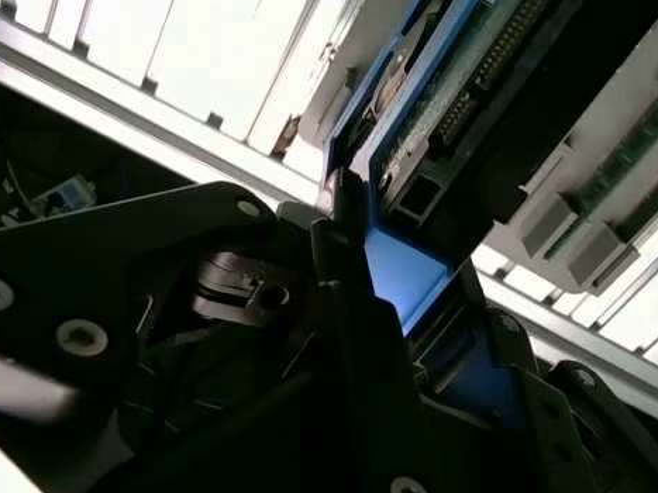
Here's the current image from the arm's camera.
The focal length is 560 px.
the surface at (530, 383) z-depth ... 99mm.
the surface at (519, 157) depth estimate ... 113mm.
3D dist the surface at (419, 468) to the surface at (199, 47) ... 283mm.
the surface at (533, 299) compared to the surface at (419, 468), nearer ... The surface at (419, 468).
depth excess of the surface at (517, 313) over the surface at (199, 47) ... 65mm.
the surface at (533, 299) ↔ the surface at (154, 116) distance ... 262mm.
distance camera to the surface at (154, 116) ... 323mm.
